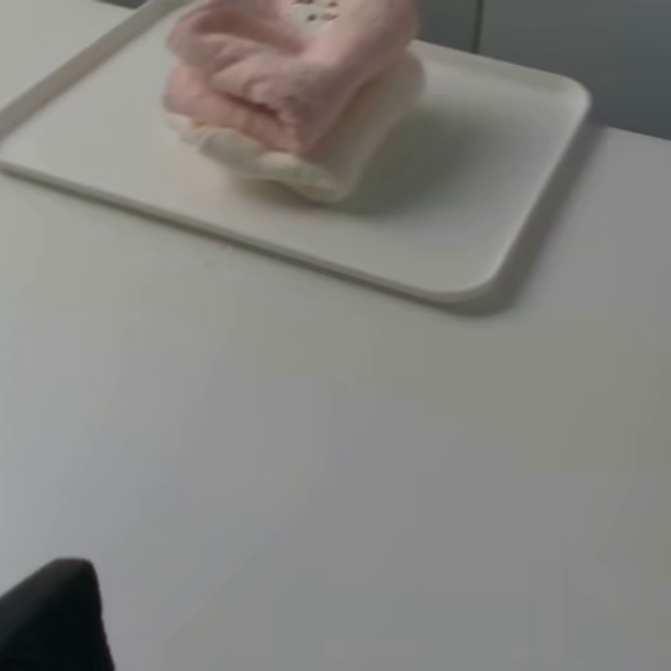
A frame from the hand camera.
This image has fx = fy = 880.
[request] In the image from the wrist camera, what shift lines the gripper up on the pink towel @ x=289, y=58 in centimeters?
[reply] 7.5cm to the left and 4.0cm up should do it.
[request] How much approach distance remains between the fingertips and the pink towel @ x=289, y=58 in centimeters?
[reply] The pink towel @ x=289, y=58: 41.9cm.
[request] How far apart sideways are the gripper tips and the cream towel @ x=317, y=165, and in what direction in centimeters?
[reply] 6.1cm to the left, roughly.
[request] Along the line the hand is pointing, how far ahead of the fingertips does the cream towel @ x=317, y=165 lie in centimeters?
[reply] The cream towel @ x=317, y=165: 40.7cm.
